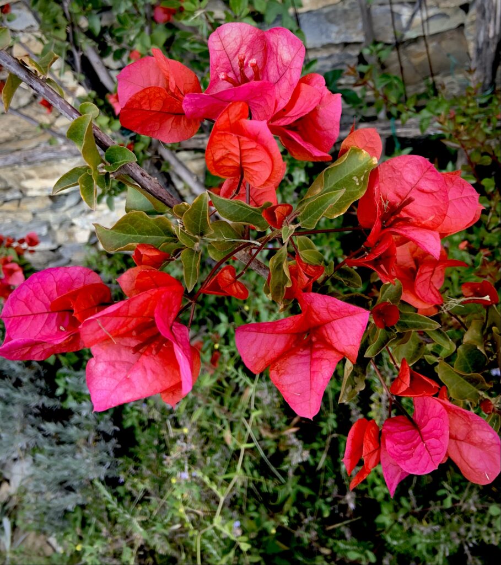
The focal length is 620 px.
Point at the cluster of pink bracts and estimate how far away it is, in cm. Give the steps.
Position in the image: (233, 102)
Endpoints: (118, 88), (338, 123)
Size in pixels = √((338 − 118)² + (123 − 88)²) = 223 px
Actual size ≈ 12.2 cm
Distance = focal length × actual size / size in pixels = 620 × 12.2 / 223 = 33.9 cm
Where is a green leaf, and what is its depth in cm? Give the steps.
Position in the image: (135, 232)
Endpoints: (97, 236), (172, 228)
Size in pixels = √((172 − 97)² + (236 − 228)²) = 75 px
Actual size ≈ 4.2 cm
Distance = focal length × actual size / size in pixels = 620 × 4.2 / 75 = 34.7 cm
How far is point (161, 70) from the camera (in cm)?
34.4
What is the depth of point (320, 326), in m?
0.346
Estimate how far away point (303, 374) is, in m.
0.344
